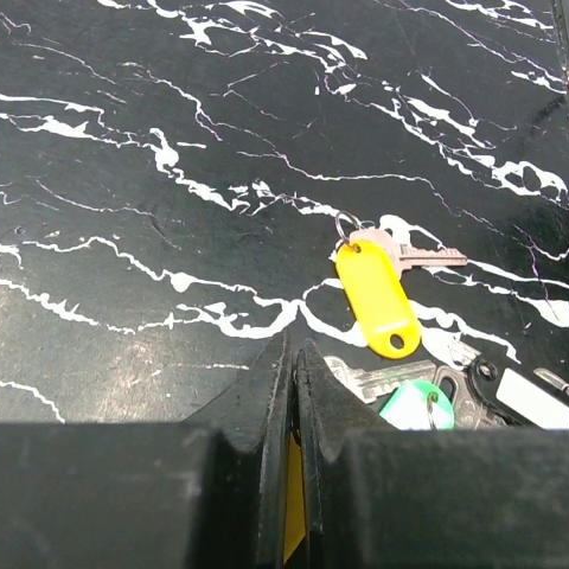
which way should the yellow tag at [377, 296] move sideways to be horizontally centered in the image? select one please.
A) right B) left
B
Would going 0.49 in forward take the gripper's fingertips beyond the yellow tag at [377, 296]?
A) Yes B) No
B
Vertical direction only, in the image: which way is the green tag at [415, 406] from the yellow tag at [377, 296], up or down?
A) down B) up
A
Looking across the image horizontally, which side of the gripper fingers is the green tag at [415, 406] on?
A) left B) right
B
